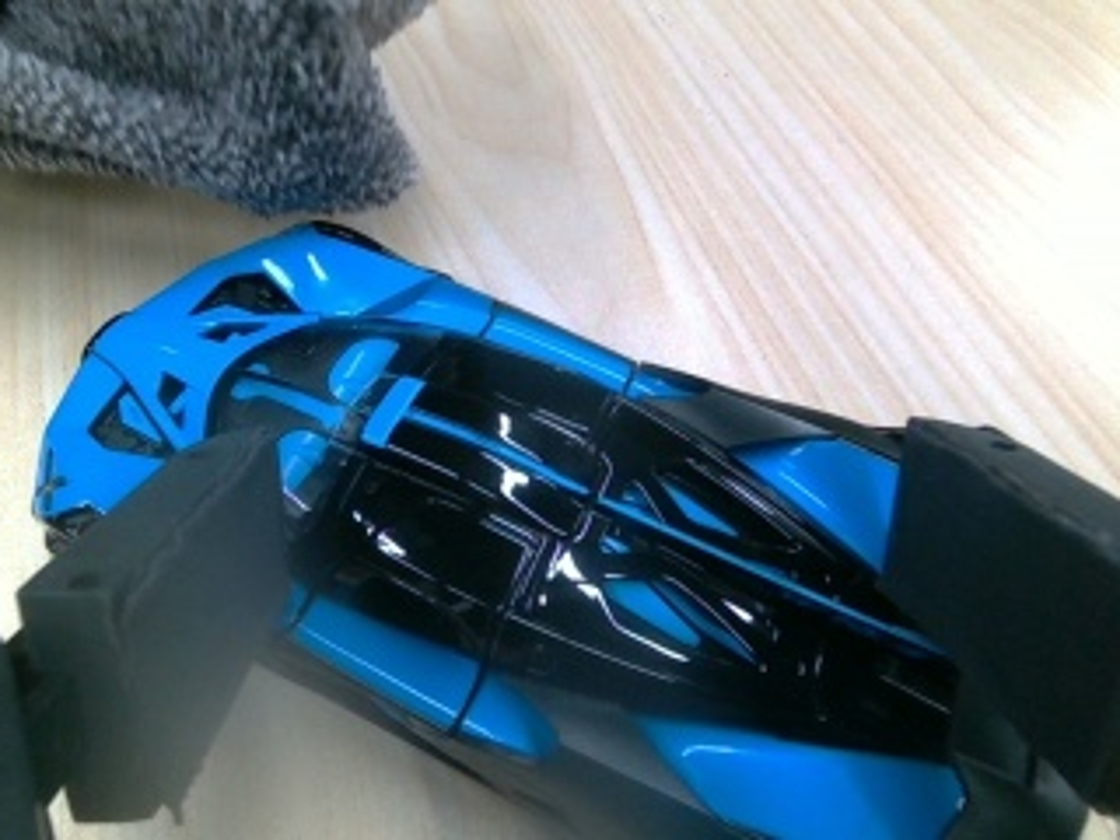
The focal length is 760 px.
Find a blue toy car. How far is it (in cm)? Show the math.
Position in the image: (589, 526)
Endpoints: (73, 381), (948, 709)
Apparent size = sqrt((948 - 73)**2 + (709 - 381)**2) = 934 px
Real size ~ 11.5 cm
Depth = focal length * real size / apparent size = 760 * 11.5 / 934 = 9.4 cm
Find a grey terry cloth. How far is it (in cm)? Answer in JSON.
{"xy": [215, 96], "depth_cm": 12.0}
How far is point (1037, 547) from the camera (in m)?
0.067
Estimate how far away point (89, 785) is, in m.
0.062
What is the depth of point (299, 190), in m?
0.122
